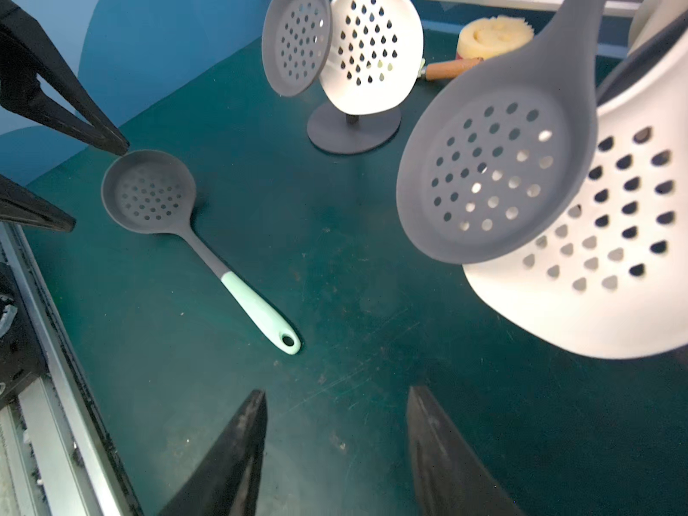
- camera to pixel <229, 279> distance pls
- Approx. 30.3 cm.
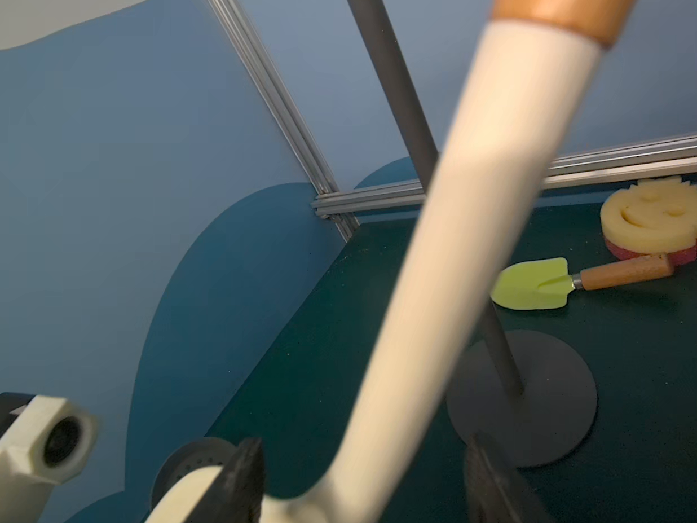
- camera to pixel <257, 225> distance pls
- Approx. 67.8 cm.
